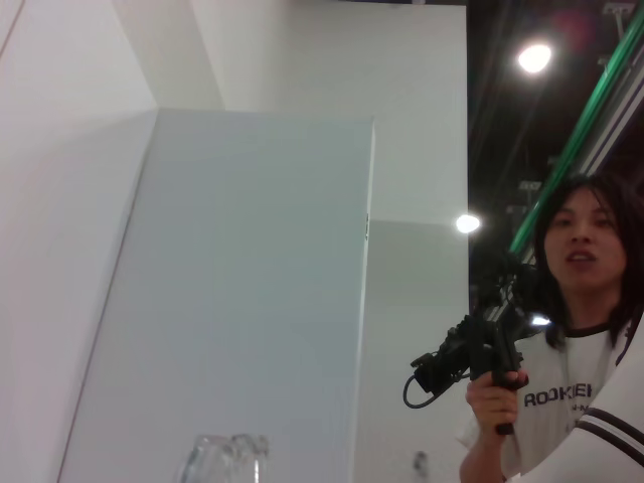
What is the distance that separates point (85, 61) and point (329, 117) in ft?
1.343

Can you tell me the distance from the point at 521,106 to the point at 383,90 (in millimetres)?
1957

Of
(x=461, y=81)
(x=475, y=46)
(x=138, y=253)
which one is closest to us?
(x=138, y=253)

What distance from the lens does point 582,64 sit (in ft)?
11.589

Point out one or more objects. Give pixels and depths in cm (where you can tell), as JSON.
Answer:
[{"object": "person", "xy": [564, 331], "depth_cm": 120.2}, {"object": "glasses", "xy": [224, 457]}]

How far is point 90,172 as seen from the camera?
2.775 feet

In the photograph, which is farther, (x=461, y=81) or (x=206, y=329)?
(x=461, y=81)

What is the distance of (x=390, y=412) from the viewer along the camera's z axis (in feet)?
5.911

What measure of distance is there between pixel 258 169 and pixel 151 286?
257 mm

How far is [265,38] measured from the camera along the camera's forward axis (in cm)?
211.4

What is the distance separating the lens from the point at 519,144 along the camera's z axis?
4.299 m

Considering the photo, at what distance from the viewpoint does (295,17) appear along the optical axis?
2.532 m

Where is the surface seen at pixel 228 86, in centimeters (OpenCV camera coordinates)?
(-23.4, -42.9, 166.5)

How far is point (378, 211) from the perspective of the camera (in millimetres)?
2106

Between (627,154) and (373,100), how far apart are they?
2.069 m

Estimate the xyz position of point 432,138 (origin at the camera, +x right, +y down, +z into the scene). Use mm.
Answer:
(425, -387, 2237)

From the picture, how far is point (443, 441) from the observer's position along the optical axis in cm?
176.2

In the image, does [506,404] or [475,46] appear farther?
[475,46]
